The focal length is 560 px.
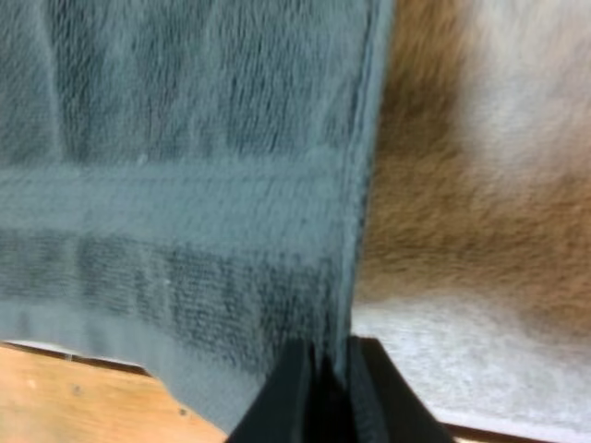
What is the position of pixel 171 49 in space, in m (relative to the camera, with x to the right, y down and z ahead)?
(-0.037, -0.051, 0.161)

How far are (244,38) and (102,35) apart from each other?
0.165ft

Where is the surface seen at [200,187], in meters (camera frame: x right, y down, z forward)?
(-0.029, -0.012, 0.163)

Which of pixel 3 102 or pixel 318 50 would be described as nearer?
pixel 318 50

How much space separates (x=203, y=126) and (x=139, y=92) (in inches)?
1.01

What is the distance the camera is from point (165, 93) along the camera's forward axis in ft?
0.538

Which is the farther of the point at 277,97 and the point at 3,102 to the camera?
the point at 3,102

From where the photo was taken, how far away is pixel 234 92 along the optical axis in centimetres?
15.2

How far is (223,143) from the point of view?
15.7 cm

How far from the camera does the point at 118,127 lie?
17.6 cm

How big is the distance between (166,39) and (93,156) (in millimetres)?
49

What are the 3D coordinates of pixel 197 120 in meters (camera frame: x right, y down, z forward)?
(-0.030, -0.031, 0.160)

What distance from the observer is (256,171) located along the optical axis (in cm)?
15.2

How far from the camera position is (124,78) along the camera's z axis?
0.558 feet

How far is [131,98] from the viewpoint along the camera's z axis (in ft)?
0.559

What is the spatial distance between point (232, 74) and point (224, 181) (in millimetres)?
29

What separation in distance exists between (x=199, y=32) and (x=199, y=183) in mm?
41

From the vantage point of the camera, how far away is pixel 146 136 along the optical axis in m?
0.172

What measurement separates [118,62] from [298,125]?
0.209 feet

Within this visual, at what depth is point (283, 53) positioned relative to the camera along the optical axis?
0.143m
